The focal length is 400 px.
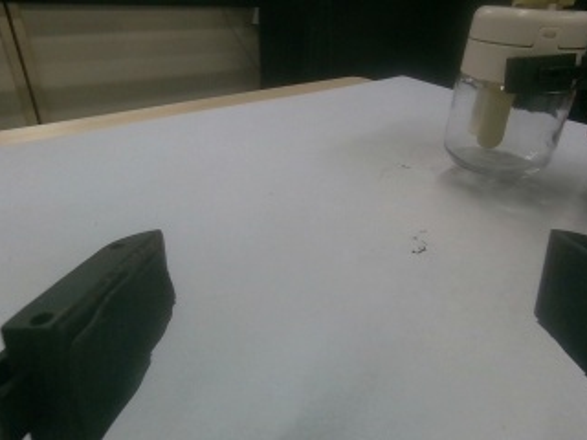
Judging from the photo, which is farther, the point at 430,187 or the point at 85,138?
the point at 85,138

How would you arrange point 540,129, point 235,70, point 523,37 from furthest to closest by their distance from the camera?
point 235,70 > point 540,129 > point 523,37

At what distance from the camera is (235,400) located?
0.523ft

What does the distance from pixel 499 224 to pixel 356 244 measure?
11.7 cm

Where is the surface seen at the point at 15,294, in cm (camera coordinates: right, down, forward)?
(-13.6, 3.7, 20.1)

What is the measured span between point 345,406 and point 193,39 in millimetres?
1667

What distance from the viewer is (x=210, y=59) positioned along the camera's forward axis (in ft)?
5.444

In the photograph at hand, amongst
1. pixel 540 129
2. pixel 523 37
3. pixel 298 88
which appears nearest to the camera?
pixel 523 37

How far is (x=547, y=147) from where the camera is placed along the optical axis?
29.2 centimetres

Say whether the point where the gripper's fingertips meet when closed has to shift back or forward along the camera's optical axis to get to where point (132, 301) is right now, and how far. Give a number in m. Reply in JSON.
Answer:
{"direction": "back", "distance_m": 0.038}

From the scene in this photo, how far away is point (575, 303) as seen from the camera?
77mm

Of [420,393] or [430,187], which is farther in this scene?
[430,187]

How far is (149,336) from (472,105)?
292mm

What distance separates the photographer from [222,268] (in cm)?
22.6

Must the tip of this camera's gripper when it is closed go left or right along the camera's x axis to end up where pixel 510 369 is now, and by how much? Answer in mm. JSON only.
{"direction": "right", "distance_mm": 86}

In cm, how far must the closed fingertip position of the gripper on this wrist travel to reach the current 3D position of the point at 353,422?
8.3

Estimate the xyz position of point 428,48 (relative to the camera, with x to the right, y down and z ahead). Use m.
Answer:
(0.309, -0.392, 0.893)

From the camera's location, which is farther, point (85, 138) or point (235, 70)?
point (235, 70)

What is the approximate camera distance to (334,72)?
48.32 inches

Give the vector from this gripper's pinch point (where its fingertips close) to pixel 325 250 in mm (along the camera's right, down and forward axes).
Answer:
(5, 11, 133)

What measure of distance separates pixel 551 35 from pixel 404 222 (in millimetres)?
153

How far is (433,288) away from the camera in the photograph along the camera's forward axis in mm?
223

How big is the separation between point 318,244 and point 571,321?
0.178m

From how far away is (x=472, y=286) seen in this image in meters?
0.226

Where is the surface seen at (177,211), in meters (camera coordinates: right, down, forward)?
(-0.078, -0.006, 0.273)

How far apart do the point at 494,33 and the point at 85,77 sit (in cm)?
144.9

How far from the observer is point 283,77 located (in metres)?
1.536
